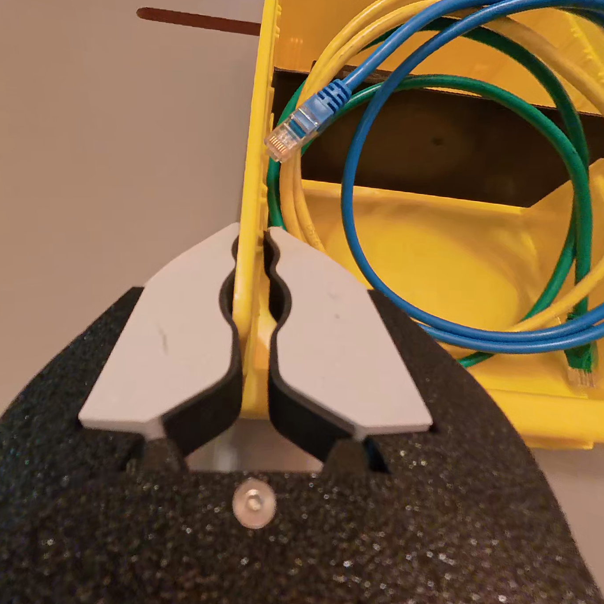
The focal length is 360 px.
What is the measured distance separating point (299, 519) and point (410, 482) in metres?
0.019

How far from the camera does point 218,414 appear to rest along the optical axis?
0.072 metres

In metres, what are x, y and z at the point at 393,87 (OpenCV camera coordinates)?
(0.041, -0.099, 0.158)

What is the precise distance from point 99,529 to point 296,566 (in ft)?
0.084

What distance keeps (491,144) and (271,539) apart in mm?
235

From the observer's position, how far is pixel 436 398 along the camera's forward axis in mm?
74

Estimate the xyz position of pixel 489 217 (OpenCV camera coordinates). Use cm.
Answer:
(12.7, -6.2, 26.0)

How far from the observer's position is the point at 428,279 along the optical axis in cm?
23.1

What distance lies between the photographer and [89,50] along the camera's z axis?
0.251 metres

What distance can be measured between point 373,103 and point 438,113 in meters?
0.055

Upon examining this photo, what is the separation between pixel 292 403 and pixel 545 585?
1.58 inches

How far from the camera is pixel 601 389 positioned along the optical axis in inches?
8.50

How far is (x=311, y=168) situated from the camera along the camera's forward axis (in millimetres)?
224

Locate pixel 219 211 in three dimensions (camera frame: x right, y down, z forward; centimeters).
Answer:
(-5.5, -6.0, 22.2)

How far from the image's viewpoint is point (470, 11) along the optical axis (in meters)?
0.147

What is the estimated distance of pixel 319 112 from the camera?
129 mm

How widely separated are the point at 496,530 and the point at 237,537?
0.119 ft

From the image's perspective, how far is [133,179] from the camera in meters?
0.216
